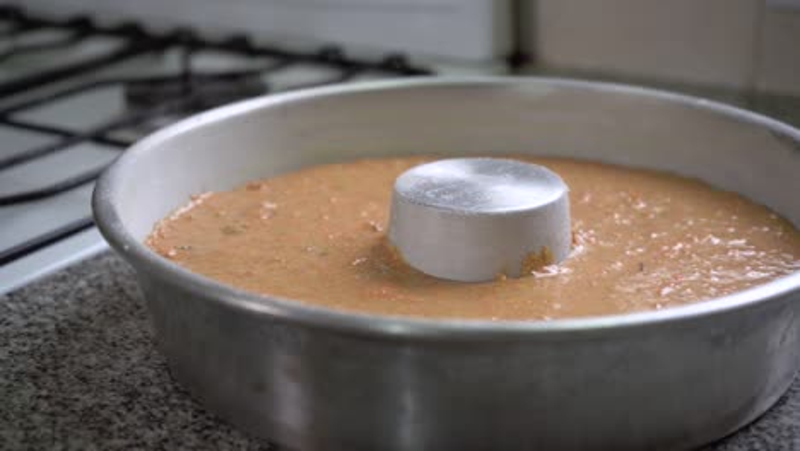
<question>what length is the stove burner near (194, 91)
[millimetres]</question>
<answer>74 mm</answer>
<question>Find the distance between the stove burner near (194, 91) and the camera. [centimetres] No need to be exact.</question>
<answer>86 cm</answer>
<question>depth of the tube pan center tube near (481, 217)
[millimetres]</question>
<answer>610 mm</answer>
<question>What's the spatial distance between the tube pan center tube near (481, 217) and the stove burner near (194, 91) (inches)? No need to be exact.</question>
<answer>12 in</answer>
